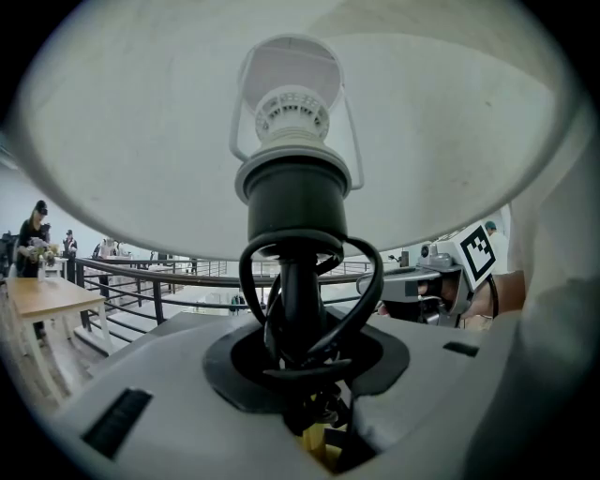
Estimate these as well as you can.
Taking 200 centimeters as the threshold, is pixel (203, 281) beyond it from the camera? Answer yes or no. no
